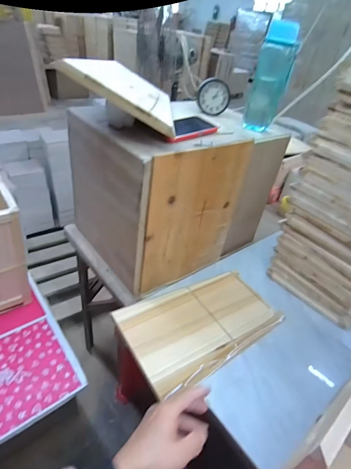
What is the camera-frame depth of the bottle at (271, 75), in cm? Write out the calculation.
Opposite edges: (288, 19), (255, 131)
True size parallel to the image plane ≈ 28.4 cm
Size in the image = √((288 − 255)² + (131 − 19)²) = 117 px
Focal length ≈ 290 px
Depth = focal length × true size / size in the image = 290 × 28.4 / 117 = 70.4 cm
